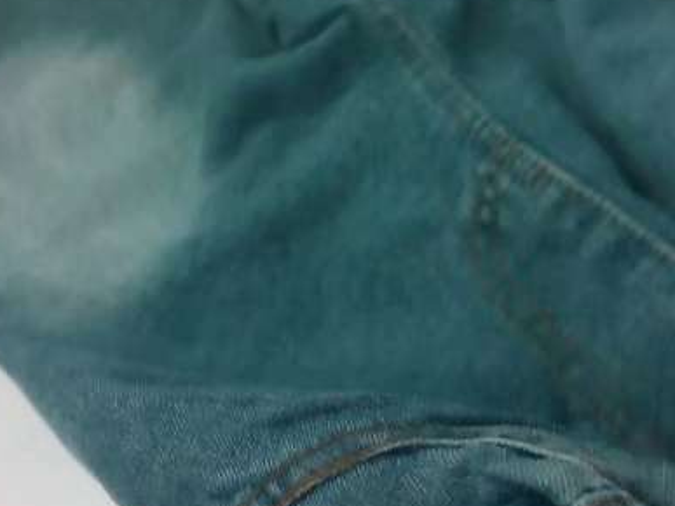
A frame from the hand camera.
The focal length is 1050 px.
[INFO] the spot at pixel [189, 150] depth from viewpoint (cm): 36
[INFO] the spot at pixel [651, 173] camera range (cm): 28
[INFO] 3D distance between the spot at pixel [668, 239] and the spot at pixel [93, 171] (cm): 21
